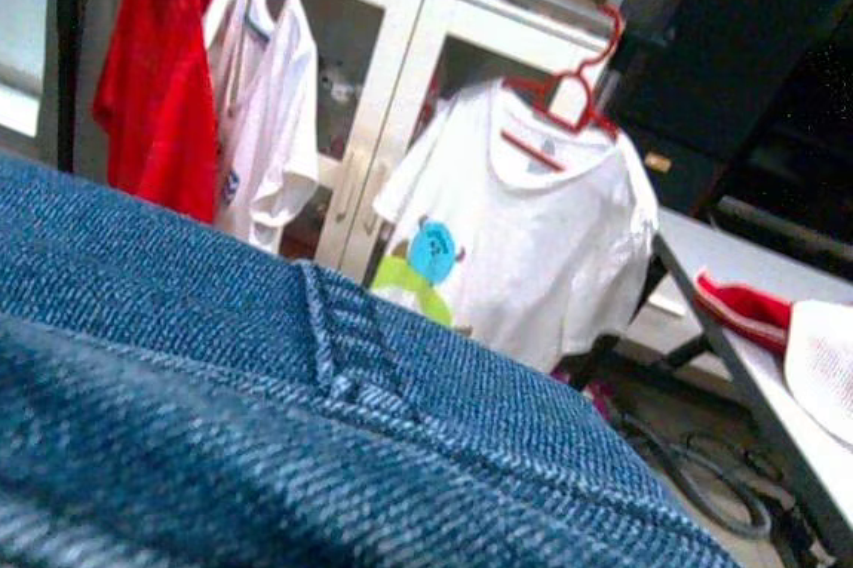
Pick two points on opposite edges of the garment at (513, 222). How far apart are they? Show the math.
Real size: about 38.6 cm
Endpoints: (396, 170), (643, 280)
Size in the image = sqrt((643 - 396)^2 + (280 - 170)^2) = 270 px
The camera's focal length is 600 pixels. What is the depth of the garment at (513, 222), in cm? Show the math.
Distance = focal length * real size / size in the image = 600 * 38.6 / 270 = 85.8 cm
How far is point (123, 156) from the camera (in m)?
0.83
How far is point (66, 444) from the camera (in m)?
0.07
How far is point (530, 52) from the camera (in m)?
1.08
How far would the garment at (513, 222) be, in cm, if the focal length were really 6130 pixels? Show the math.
Distance = focal length * real size / size in the image = 6130 * 38.6 / 270 = 876.4 cm
